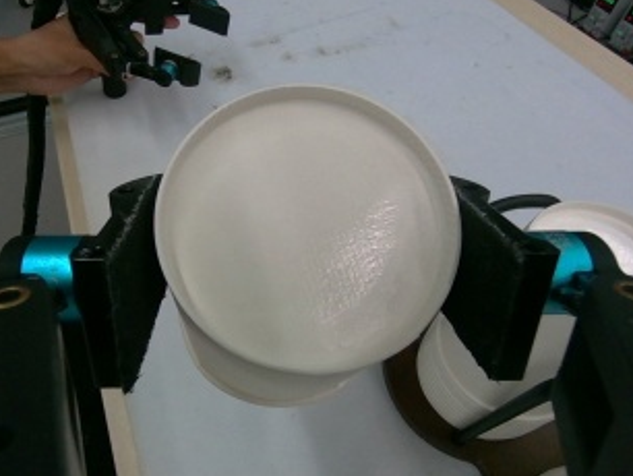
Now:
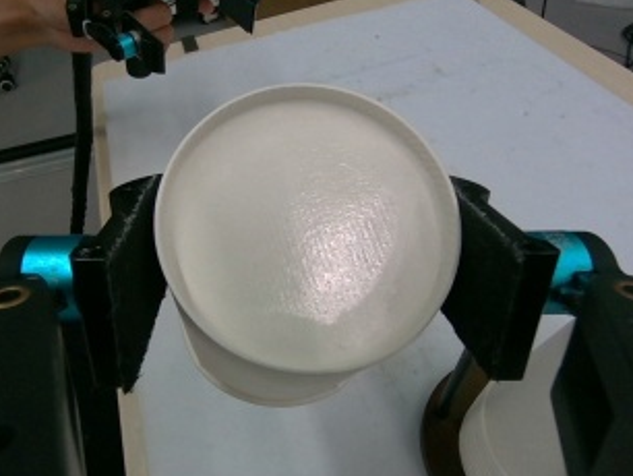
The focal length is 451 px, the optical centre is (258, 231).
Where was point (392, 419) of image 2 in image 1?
hidden
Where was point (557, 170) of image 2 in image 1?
[504, 118]
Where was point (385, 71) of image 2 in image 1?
[343, 24]
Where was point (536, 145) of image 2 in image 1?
[485, 95]
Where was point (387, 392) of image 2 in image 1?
hidden
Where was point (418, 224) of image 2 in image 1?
moved
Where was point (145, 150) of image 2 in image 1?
[103, 106]
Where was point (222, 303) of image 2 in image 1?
moved
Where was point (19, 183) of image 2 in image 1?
out of view
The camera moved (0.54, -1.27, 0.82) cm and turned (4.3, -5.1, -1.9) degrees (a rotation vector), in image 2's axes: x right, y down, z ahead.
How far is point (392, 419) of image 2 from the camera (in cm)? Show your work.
Same point in image 1: hidden, so can't triangulate
Estimated depth ≈ 27.7 cm
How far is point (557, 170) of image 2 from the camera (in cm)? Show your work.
Same point in image 1: (504, 118)
Lens distortion: small
Without the rotation = (504, 118) rotated by (-4.3, 5.1, 1.9) degrees = (558, 157)
Shift in y = 157 - 170 = -13 px
Pixels from centre = 157 - 231 = -74 px
Depth = (focal length × move down - pixels from centre × move ahead) / shift = (451 × (-1.27) - (-74) × 0.82) / (-13) = (-572.77 - (-60.68)) / (-13) = -512.09 / (-13) = 39.4 cm
